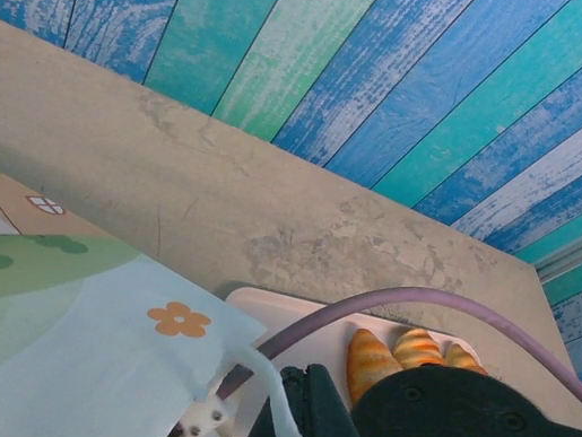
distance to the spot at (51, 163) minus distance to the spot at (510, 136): -0.231 m
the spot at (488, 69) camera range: 0.573 m
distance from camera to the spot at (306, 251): 0.545 m
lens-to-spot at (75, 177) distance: 0.430 m
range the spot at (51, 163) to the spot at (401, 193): 0.523 m
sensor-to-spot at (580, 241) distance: 0.848 m
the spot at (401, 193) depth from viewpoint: 0.743 m
